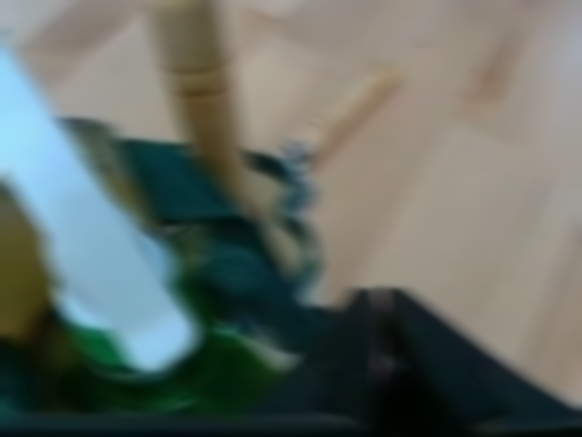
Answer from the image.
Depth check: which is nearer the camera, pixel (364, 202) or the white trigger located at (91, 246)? the white trigger located at (91, 246)
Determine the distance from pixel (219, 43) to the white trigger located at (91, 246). 5.6 cm
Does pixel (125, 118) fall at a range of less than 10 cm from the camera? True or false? false
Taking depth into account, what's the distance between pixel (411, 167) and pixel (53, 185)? 25.0 cm
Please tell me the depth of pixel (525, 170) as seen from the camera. 31.8 cm
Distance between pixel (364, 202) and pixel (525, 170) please 10.2 cm
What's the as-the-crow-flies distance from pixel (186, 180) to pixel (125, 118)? 22.2 cm
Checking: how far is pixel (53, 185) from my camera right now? 10.3 cm
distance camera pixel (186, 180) 14.3 cm
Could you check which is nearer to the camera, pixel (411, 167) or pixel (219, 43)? pixel (219, 43)
